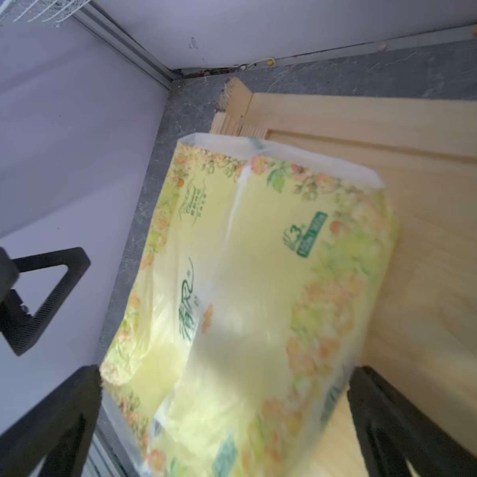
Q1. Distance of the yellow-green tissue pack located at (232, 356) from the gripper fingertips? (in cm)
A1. 1.3 cm in a straight line.

